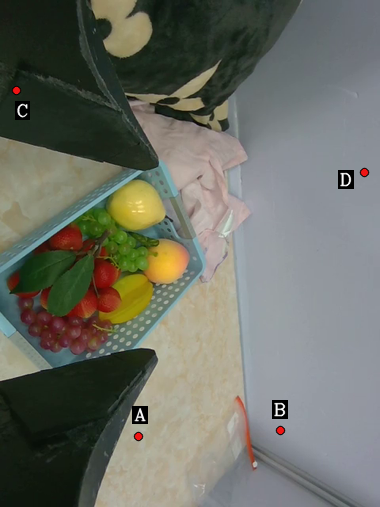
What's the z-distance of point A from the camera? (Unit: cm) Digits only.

58.8

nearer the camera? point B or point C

point C

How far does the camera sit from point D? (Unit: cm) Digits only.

55.3

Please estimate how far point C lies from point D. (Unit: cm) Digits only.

60.4

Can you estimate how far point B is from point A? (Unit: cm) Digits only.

47.6

